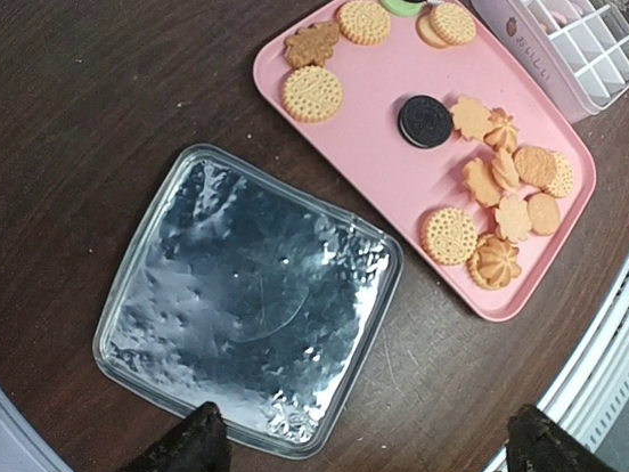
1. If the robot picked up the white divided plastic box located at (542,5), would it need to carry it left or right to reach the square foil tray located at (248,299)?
left
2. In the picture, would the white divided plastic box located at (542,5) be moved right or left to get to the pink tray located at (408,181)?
left
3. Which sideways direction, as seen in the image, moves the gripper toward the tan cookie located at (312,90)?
left
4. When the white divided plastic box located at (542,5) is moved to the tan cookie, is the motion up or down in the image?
down
